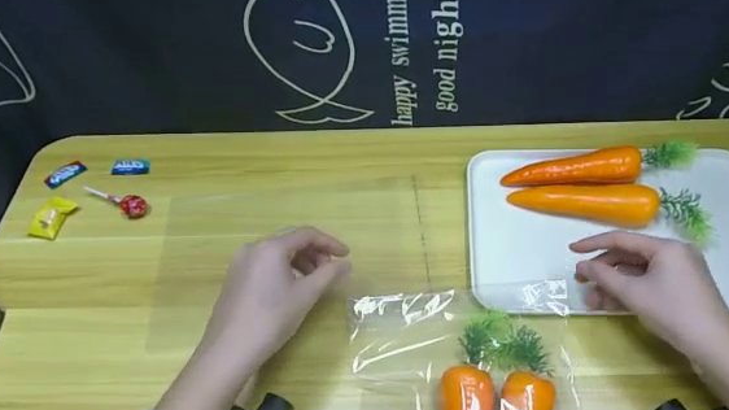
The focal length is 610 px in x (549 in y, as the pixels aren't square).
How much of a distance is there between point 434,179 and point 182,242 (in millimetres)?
279

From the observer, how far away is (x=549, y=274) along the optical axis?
0.557 metres

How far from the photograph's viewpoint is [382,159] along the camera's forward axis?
0.701 m

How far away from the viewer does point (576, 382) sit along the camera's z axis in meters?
0.508

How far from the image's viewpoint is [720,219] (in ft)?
1.935

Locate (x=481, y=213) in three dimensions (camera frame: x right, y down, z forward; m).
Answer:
(0.122, 0.010, 0.631)

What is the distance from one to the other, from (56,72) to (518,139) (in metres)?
0.521

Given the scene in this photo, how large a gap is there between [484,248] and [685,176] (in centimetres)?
23.7

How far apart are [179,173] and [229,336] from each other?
1.088ft

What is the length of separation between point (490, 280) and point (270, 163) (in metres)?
0.299

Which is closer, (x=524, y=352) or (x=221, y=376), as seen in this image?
(x=221, y=376)

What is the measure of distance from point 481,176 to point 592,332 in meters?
0.214

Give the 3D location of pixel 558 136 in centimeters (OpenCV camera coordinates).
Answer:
(22.5, -8.8, 69.4)

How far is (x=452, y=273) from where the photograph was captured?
0.595 meters

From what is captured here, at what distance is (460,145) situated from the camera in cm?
70.2

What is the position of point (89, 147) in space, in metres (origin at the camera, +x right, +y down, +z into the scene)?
(-0.327, -0.076, 0.752)

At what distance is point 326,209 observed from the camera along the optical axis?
0.664 meters

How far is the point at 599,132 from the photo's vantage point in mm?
686

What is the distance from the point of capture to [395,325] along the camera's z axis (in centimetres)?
54.5
